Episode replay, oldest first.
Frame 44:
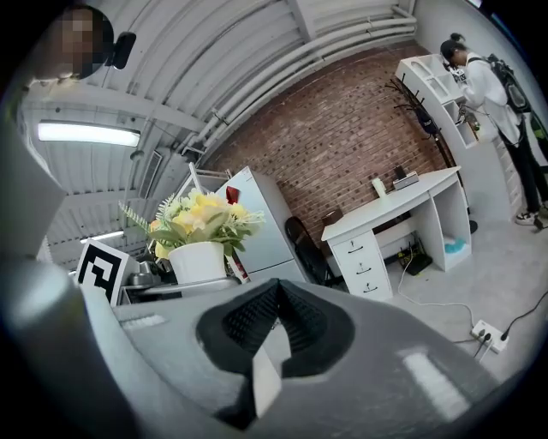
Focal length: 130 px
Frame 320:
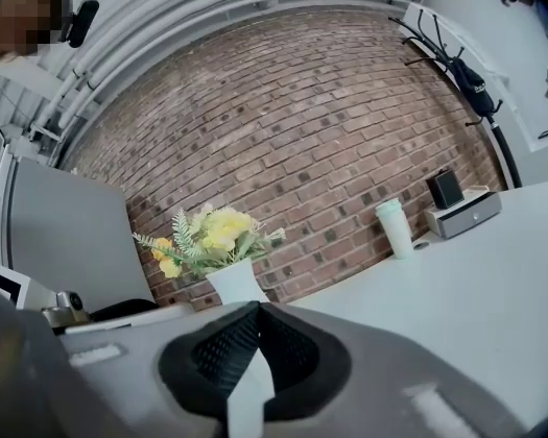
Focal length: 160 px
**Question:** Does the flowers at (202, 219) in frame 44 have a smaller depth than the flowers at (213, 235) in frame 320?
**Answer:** Yes.

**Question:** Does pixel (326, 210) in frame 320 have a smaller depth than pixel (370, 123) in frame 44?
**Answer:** Yes.

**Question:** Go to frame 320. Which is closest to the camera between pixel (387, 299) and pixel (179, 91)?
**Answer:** Pixel (387, 299).

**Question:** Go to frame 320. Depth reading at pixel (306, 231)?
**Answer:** 0.6m.

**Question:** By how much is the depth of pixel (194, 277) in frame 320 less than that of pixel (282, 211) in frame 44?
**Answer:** 0.7m.

